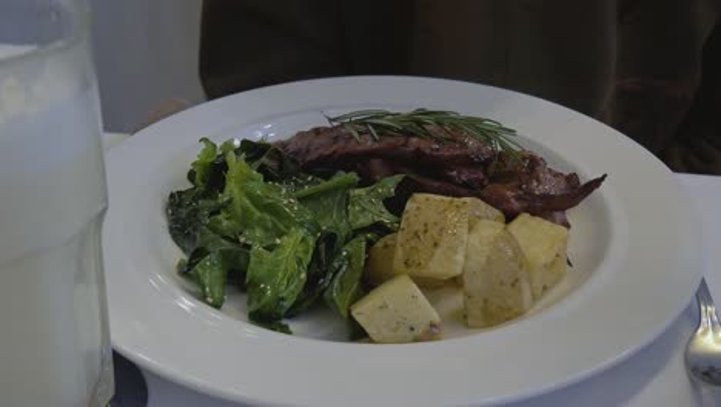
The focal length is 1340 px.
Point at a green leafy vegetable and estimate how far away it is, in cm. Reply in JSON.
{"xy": [274, 232], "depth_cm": 62.6}
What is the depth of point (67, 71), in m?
0.451
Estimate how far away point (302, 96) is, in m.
0.758
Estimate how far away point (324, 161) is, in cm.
67.1
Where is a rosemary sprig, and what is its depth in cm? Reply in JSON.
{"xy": [429, 127], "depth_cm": 68.4}
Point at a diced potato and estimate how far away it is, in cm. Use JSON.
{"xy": [495, 276], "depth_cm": 57.1}
